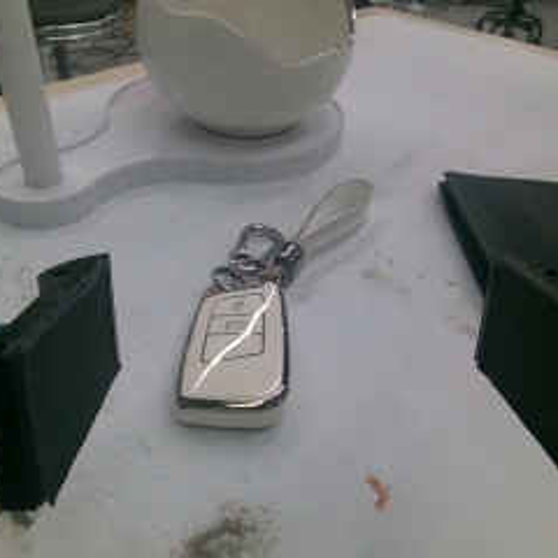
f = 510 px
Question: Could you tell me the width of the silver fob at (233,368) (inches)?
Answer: about 1.5 inches

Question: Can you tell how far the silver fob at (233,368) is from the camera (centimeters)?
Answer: about 18.1 centimeters

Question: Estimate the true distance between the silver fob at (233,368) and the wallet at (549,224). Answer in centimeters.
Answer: about 19.5 centimeters

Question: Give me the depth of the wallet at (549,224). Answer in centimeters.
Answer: about 26.6 centimeters

